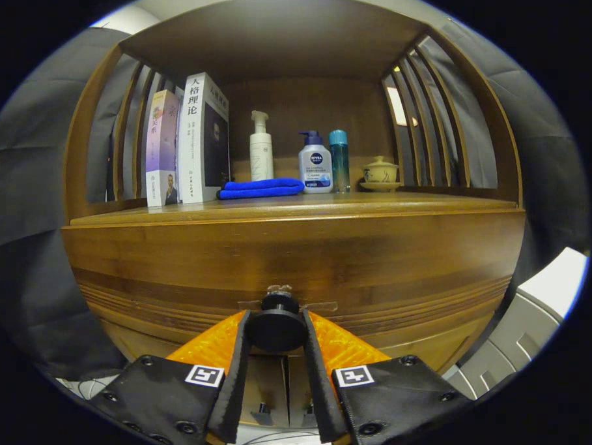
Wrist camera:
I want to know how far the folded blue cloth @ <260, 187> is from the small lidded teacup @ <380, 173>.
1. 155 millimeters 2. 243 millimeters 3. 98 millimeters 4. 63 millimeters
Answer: 2.
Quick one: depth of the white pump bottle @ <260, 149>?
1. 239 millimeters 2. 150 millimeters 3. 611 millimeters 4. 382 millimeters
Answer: 4.
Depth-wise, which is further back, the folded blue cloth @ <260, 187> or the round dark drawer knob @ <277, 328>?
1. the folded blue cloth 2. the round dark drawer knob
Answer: 1.
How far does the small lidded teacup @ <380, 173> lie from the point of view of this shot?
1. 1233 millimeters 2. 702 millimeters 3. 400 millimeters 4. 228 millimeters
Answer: 3.
